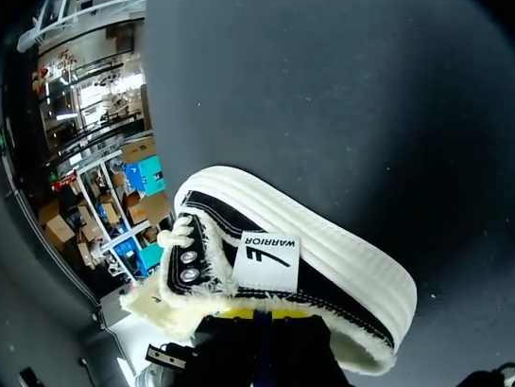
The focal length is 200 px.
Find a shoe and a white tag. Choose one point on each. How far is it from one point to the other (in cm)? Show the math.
Shoe: at (351, 285), depth: about 9.1 cm
White tag: at (266, 266), depth: about 10.6 cm
Offset across the image: about 4.4 cm
Depth offset = 10.6 - 9.1 = 1.5 cm
Distance = sqrt(offset across the image^2 + depth offset^2) = sqrt(4.4^2 + 1.5^2) = 4.6 cm
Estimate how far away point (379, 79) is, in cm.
5.9
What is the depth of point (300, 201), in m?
0.136
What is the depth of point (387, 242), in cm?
9.5
